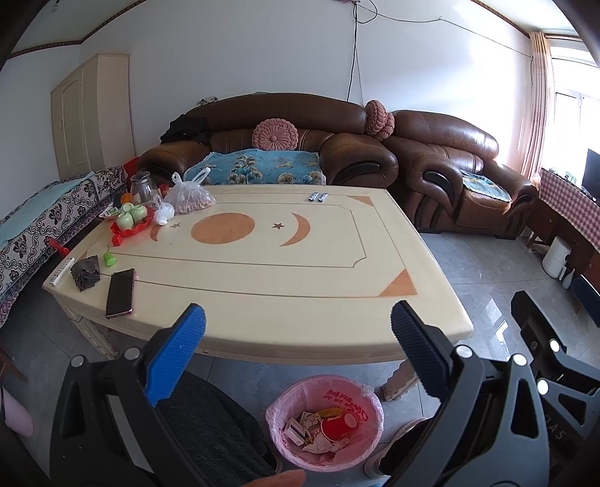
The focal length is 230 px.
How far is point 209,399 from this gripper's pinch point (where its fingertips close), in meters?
0.29

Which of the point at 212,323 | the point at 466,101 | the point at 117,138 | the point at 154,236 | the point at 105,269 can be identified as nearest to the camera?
the point at 212,323

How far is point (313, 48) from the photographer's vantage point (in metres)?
1.58

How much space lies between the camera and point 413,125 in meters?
1.69

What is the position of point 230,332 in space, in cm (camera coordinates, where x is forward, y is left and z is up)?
(39.3, 13.0, -16.9)

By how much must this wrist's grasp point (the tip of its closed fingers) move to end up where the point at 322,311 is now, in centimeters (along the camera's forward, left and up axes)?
(31.0, -4.3, -10.5)

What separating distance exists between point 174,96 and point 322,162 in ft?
6.09

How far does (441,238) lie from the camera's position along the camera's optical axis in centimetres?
153.4

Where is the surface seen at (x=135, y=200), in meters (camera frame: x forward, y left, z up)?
(0.801, 0.713, 0.177)

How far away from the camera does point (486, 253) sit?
1.36 m

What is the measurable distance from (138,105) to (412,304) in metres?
3.11

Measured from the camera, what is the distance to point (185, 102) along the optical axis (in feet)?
6.15

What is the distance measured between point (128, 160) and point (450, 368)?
316.7 cm

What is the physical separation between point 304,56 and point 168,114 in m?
1.54

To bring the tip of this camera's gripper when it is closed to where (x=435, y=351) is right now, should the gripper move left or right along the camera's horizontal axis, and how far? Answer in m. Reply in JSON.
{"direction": "right", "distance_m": 0.053}

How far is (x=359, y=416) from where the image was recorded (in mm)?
479

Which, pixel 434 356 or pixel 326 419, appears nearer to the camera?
pixel 434 356

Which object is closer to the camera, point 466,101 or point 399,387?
point 399,387

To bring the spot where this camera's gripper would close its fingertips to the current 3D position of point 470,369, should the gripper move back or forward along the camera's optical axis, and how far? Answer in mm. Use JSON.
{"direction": "back", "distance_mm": 76}

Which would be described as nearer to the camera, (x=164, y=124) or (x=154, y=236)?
(x=154, y=236)

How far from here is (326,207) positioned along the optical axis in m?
0.83

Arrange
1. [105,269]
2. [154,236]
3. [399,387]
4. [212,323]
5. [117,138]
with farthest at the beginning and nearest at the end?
[117,138] > [154,236] > [399,387] > [105,269] > [212,323]

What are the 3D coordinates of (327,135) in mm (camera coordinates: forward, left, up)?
(1755, -220, 875)

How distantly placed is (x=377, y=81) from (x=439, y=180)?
1180 millimetres

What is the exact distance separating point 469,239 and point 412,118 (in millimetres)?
1166

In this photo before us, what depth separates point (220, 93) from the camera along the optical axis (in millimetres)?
1834

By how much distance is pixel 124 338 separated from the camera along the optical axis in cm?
78.4
